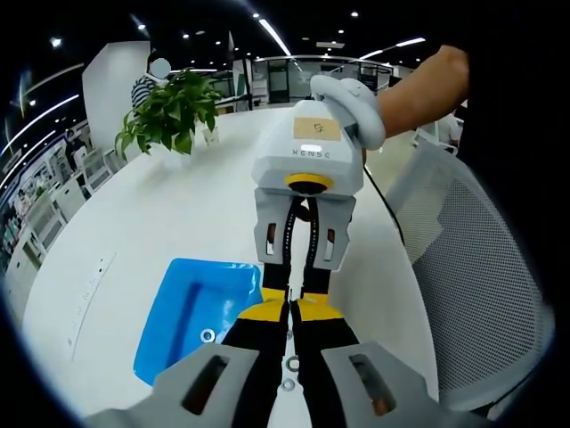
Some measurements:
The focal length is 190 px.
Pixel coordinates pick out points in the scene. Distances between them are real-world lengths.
* **point-to-point distance the point at (182,132)–the point at (283,96):** 6.09 m
* **real distance the point at (257,83) to the point at (219,239):** 6.48 m
* **closer: the point at (219,239) or the point at (283,96):** the point at (219,239)
* **Euclidean distance the point at (344,270) to the point at (305,237):** 0.08 m
* **sensor-to-point at (182,132) distance:** 0.46 m
